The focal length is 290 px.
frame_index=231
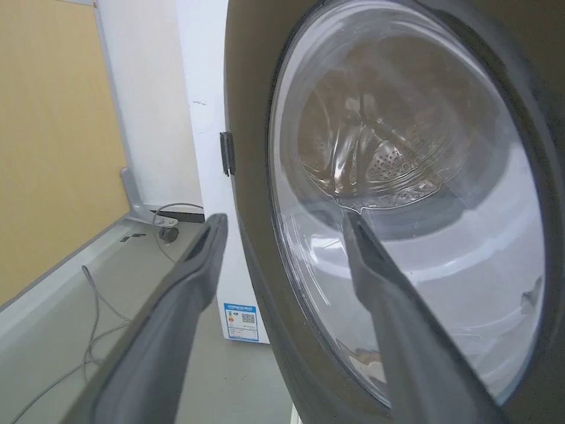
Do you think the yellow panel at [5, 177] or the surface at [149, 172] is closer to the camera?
The yellow panel at [5, 177]
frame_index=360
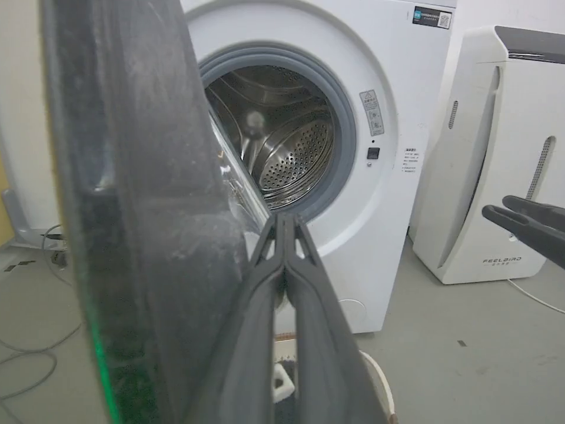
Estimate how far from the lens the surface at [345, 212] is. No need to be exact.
0.58 metres
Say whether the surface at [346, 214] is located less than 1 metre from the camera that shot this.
Yes
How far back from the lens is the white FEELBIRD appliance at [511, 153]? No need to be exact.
0.71 metres
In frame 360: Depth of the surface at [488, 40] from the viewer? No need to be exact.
0.66 metres
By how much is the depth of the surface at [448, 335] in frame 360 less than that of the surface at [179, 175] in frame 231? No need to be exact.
0.34 metres
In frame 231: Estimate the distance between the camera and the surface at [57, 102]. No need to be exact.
0.78 metres
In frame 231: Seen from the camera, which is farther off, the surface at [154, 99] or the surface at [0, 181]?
The surface at [154, 99]
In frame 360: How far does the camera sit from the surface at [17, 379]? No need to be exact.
0.61 metres
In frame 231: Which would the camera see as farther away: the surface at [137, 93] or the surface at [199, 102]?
The surface at [137, 93]
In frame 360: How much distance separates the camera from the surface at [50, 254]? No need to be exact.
1.02 metres
